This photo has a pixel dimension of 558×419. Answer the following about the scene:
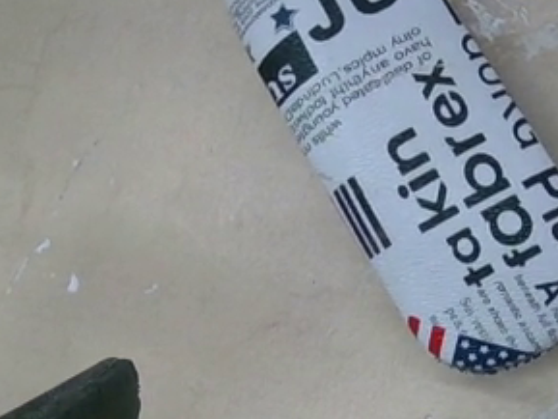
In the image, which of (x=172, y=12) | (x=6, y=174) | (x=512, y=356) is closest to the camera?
(x=512, y=356)

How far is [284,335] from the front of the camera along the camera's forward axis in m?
0.267

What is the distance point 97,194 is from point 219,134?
0.192 feet

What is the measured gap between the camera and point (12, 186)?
331 millimetres

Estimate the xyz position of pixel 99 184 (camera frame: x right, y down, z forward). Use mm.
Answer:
(-70, -9, 311)

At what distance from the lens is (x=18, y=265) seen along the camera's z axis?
1.068ft

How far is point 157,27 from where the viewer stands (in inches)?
12.02

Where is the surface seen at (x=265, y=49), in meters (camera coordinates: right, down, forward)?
(-0.003, -0.048, 0.240)

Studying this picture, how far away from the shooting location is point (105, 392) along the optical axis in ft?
0.436

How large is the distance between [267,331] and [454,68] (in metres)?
0.113

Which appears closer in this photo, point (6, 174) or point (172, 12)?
point (172, 12)

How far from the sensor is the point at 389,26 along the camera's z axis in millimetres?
224

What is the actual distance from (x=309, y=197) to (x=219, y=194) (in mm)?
37

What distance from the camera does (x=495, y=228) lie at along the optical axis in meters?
0.202

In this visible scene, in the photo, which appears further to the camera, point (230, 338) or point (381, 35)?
point (230, 338)

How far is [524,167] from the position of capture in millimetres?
205

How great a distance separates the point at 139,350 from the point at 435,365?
11.7 centimetres

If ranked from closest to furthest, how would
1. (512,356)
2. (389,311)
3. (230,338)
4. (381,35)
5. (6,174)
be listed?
1. (512,356)
2. (381,35)
3. (389,311)
4. (230,338)
5. (6,174)

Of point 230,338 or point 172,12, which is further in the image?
point 172,12

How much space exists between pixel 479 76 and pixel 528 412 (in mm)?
103

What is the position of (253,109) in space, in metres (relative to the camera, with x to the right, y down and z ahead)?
(-0.008, -0.036, 0.283)

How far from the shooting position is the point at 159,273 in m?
0.294

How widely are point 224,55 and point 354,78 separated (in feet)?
0.265
